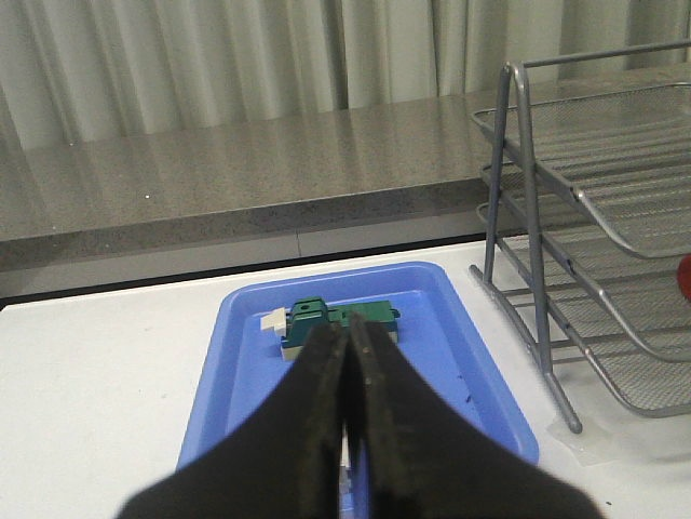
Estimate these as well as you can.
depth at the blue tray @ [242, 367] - 55 centimetres
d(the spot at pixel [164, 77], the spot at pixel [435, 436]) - 126 centimetres
